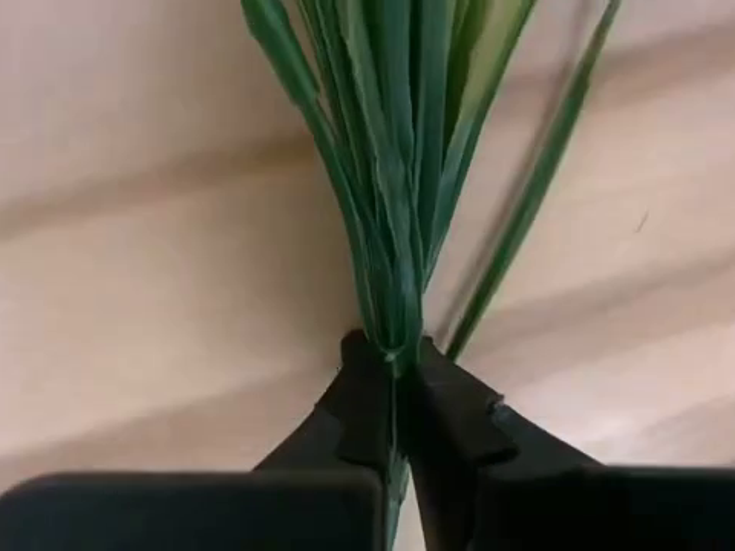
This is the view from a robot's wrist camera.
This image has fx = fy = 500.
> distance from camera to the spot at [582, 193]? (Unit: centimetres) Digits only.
9.2
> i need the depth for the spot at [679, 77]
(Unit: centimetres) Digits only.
8.5
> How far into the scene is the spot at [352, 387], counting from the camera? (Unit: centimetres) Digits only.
7.8
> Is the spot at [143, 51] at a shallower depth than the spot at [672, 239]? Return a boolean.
True
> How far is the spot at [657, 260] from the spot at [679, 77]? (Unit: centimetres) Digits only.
3.4
